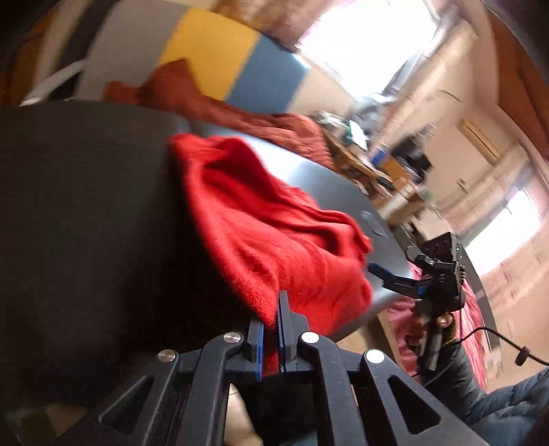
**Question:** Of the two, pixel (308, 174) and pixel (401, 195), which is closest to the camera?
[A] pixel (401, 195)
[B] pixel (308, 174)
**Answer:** [B] pixel (308, 174)

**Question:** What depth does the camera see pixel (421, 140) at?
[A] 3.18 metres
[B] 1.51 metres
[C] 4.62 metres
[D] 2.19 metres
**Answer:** [B] 1.51 metres

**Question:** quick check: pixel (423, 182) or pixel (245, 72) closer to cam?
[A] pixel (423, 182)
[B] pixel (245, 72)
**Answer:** [B] pixel (245, 72)

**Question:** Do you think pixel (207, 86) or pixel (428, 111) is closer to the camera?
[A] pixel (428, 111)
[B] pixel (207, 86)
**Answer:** [B] pixel (207, 86)

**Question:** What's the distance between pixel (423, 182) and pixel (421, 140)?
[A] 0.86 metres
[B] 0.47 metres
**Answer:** [A] 0.86 metres

